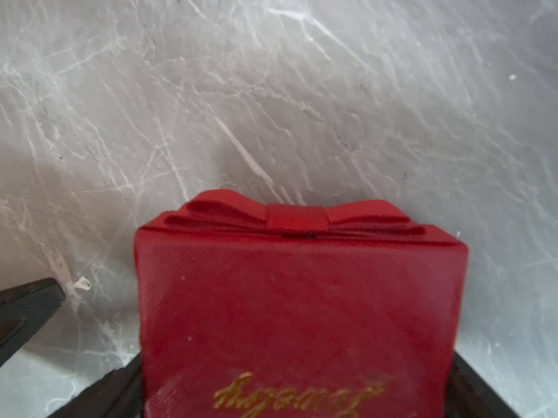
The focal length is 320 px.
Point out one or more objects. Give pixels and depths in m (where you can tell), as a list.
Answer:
- red jewelry box (298, 297): 0.079 m
- ribbon bow (296, 217)

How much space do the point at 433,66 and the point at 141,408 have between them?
126 mm

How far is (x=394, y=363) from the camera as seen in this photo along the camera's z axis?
0.265 ft

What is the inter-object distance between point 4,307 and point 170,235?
3.36 inches

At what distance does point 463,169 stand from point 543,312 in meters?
0.055

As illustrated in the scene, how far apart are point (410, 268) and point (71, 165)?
13.6 centimetres

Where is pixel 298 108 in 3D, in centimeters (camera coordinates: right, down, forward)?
(0.7, -3.5, 11.4)

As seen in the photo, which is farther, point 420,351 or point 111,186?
point 111,186

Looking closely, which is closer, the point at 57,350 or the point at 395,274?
the point at 395,274

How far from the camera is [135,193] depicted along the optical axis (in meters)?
0.133

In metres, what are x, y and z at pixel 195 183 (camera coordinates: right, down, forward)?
(-0.033, -0.010, 0.127)

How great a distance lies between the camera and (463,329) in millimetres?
117

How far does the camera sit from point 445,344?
0.262ft

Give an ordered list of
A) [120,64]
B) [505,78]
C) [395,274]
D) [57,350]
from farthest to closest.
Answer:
1. [57,350]
2. [120,64]
3. [505,78]
4. [395,274]

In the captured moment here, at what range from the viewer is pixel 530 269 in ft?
0.354

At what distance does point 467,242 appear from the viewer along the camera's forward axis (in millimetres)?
111

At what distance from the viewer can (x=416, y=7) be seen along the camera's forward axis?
0.100 m

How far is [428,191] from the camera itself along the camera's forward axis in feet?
0.361
